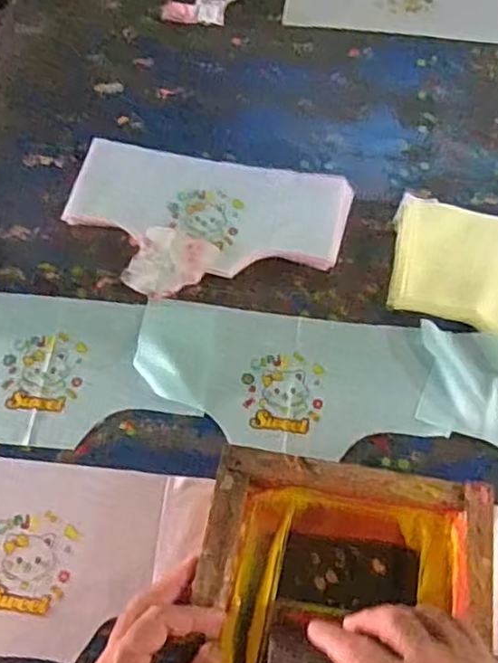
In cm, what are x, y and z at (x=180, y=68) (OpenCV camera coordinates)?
(-8.7, -33.4, 84.0)

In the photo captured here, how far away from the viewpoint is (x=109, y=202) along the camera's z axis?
0.699 metres

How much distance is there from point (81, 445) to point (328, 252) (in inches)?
12.27

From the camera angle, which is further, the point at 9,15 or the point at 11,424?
the point at 9,15

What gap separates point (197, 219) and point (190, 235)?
26 millimetres

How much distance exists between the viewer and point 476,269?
0.658 m

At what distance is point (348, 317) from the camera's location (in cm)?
67.3

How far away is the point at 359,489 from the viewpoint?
1.780 feet

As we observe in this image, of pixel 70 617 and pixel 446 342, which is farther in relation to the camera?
pixel 446 342

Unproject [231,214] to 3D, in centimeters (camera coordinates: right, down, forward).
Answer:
(-1.9, -12.3, 69.7)

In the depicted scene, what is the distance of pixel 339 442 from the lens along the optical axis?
1.977 feet

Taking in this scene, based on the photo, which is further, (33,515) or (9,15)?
(9,15)

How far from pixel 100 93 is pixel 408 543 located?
0.624m

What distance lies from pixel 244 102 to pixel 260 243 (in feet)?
0.757

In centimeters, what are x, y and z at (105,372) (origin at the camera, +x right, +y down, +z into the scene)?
(-13.6, 3.9, 62.6)

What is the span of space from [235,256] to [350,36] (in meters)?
0.404

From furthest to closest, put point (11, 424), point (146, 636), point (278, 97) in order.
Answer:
point (278, 97), point (11, 424), point (146, 636)

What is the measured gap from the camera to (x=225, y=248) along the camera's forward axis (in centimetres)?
67.5

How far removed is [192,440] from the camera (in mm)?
598

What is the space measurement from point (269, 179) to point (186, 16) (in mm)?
313

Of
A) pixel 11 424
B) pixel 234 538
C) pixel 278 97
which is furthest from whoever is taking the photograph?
pixel 278 97

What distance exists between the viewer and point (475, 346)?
63.2 centimetres

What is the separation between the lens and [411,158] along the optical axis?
76.8 cm
